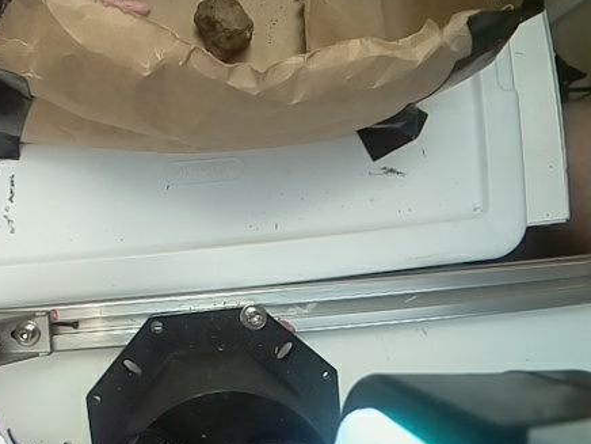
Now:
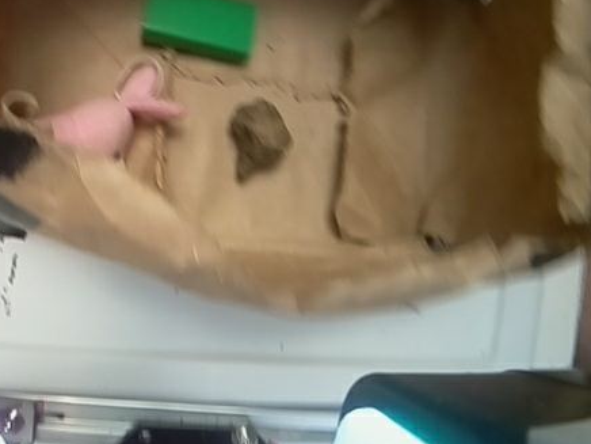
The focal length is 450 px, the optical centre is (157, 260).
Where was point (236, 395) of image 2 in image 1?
[239, 279]
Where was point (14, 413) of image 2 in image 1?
[29, 325]
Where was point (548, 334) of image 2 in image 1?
[534, 184]
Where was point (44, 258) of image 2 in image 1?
[39, 172]
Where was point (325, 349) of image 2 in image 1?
[318, 222]
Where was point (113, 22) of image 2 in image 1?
out of view
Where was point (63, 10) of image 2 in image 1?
out of view
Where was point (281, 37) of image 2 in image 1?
out of view
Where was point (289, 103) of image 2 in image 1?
out of view
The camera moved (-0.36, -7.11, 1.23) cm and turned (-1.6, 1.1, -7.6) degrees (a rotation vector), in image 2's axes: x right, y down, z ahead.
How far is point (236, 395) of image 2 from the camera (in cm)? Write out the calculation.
Match in image 1: (239, 279)
Lens distortion: small
Without the rotation = (239, 279) rotated by (1.6, -1.1, 7.6) degrees = (228, 276)
Disparity in y = 276 - 395 = -119 px
Pixels from centre = 276 - 260 = 16 px
Depth = (focal length * move down - pixels from centre * move ahead) / disparity = (450 * (-7.11) - 16 * 1.23) / (-119) = (-3199.5 - 19.68) / (-119) = -3219.18 / (-119) = 27.1 cm
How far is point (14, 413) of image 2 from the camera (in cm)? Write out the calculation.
Match in image 1: (29, 325)
Lens distortion: small
Without the rotation = (29, 325) rotated by (1.6, -1.1, 7.6) degrees = (13, 295)
Disparity in y = 295 - 413 = -118 px
Pixels from centre = 295 - 260 = 35 px
Depth = (focal length * move down - pixels from centre * move ahead) / disparity = (450 * (-7.11) - 35 * 1.23) / (-118) = (-3199.5 - 43.05) / (-118) = -3242.55 / (-118) = 27.5 cm
